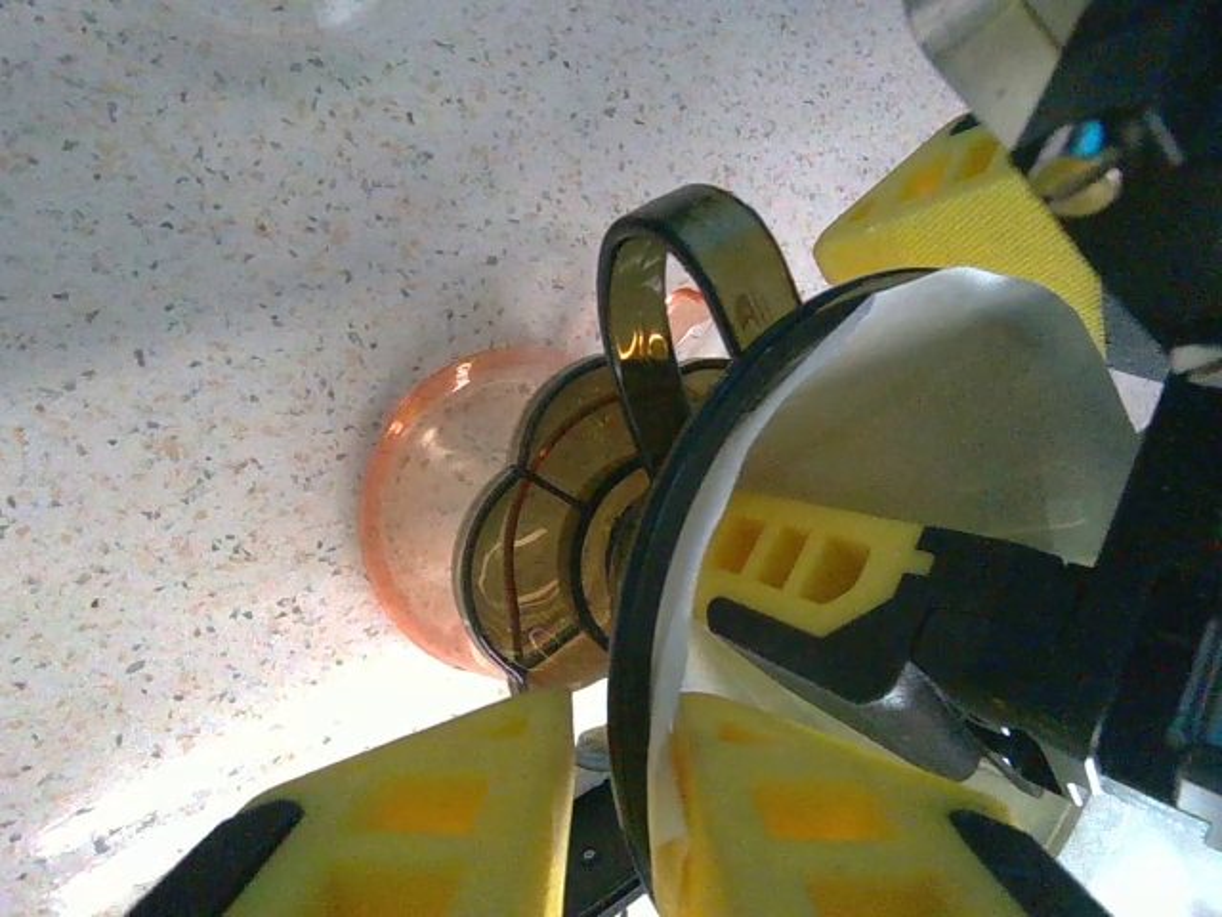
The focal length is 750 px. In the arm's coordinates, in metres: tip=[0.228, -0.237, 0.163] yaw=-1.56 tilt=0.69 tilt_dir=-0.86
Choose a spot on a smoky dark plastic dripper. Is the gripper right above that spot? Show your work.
Smoky dark plastic dripper: at (758, 279)
Spot straight below the gripper: (620, 730)
Error right in the picture: about 0.021 m
Error up in the picture: about 0.058 m
Picture right, in the arm's axes = (cos(yaw), sin(yaw)) = (cos(-1.56), sin(-1.56)) = (0.011, -1.000)
Picture up, in the arm's axes = (-sin(yaw), cos(yaw)) = (1.000, 0.011)
Move = error right * picture right + error up * picture up = 0.021 * (0.011, -1.000) + 0.058 * (1.000, 0.011) = (0.058, -0.020) m
Goal = tip + move = (0.228, -0.237) + (0.058, -0.020) = (0.286, -0.257) m
Distance to move = sqrt(0.058^2 + (-0.020)^2) = 0.061 m
Lined up (within 0.02 m)? 0.061 >= 0.02, so no
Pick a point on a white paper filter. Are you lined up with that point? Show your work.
White paper filter: at (936, 409)
Spot straight below the gripper: (620, 730)
Error right in the picture: about 0.062 m
Error up in the picture: about 0.040 m
Picture right, in the arm's axes = (cos(yaw), sin(yaw)) = (cos(-1.56), sin(-1.56)) = (0.011, -1.000)
Picture up, in the arm's axes = (-sin(yaw), cos(yaw)) = (1.000, 0.011)
Move = error right * picture right + error up * picture up = 0.062 * (0.011, -1.000) + 0.040 * (1.000, 0.011) = (0.041, -0.062) m
Goal = tip + move = (0.228, -0.237) + (0.041, -0.062) = (0.269, -0.299) m
Distance to move = sqrt(0.041^2 + (-0.062)^2) = 0.074 m
Lined up (within 0.02 m)? 0.074 >= 0.02, so no
